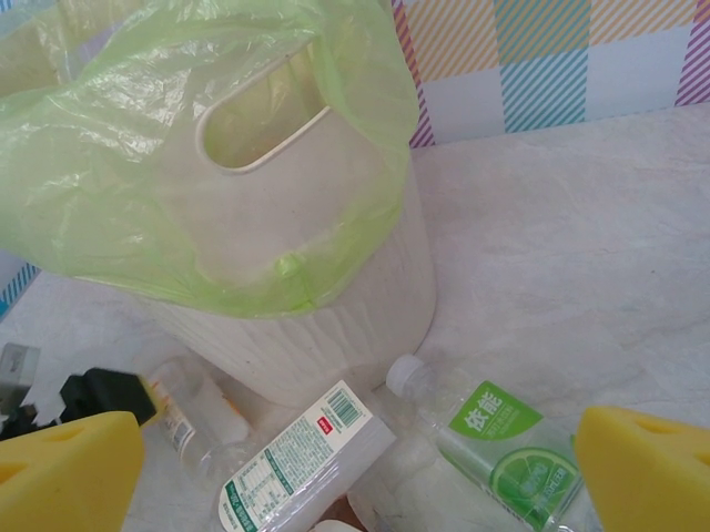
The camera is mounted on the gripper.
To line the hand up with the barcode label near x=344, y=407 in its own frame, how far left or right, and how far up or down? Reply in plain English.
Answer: In the gripper's own frame, pointing the fingers straight at the barcode label near x=344, y=407 calls for a shift of 0.6 centimetres left and 14.2 centimetres down.
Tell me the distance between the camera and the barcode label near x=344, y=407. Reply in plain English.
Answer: From where the picture was taken, the barcode label near x=344, y=407 is about 29.4 centimetres away.
